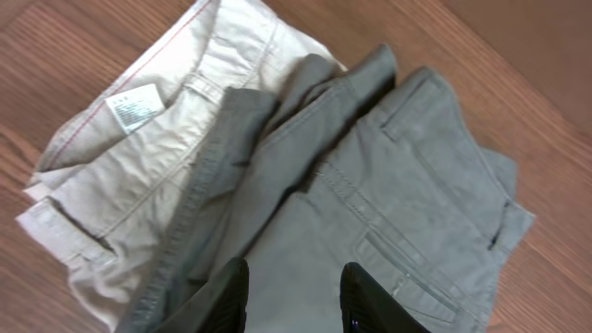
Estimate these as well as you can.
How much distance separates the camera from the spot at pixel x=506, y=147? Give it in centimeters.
approx. 34.3 cm

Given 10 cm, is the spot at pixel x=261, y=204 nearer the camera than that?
no

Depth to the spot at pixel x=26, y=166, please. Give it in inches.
approx. 9.4 in

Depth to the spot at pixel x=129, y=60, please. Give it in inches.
approx. 10.4 in

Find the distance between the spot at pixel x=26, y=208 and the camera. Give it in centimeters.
approx. 23.7 cm

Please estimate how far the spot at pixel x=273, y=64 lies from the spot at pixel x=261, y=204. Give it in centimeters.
approx. 13.1 cm

